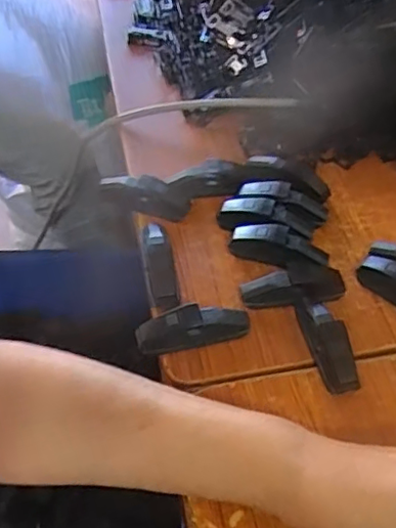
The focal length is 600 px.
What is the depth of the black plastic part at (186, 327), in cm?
39.7
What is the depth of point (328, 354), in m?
0.381
